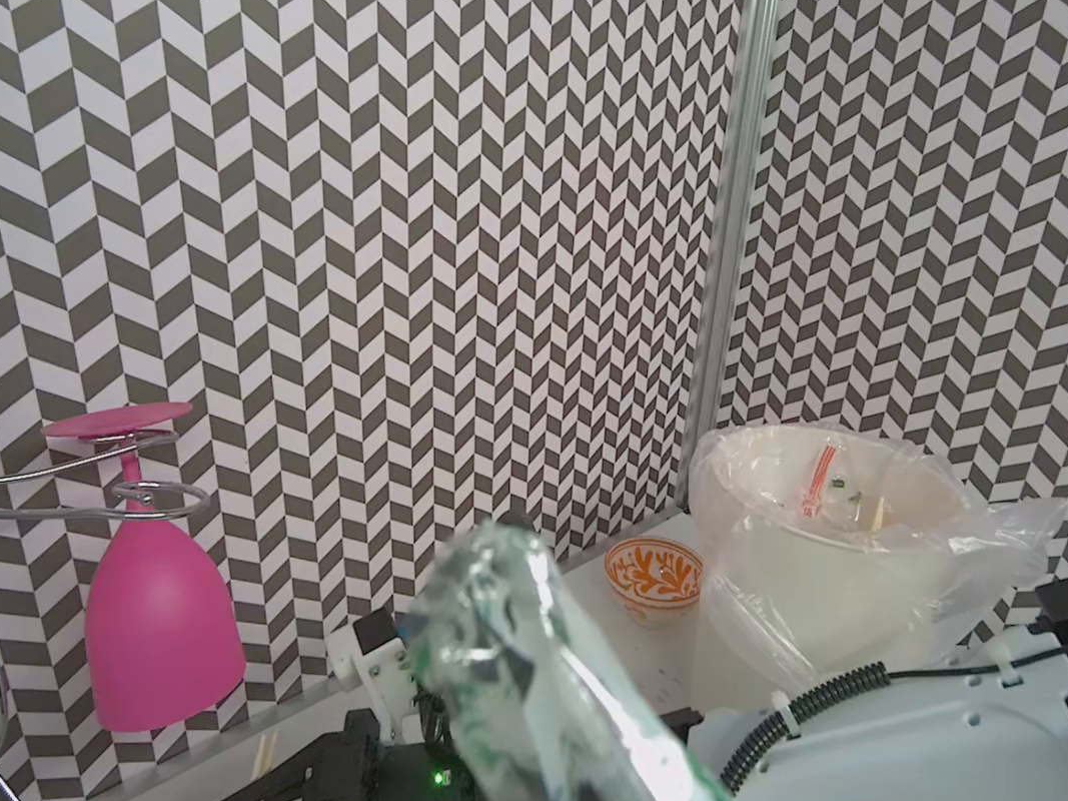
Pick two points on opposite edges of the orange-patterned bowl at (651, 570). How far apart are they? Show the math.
Actual span ≈ 9.6 cm
Opposite edges: (653, 537), (653, 626)
Span in pixels = 626 - 537 = 89 px
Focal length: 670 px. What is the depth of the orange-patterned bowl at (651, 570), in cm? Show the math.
Distance = focal length * actual span / span in pixels = 670 * 9.6 / 89 = 72.3 cm
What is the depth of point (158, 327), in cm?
45.6
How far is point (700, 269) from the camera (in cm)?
82.0
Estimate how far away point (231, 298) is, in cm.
48.1
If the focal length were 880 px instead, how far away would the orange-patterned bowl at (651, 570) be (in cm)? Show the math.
Distance = focal length * actual span / span in pixels = 880 * 9.6 / 89 = 94.9 cm
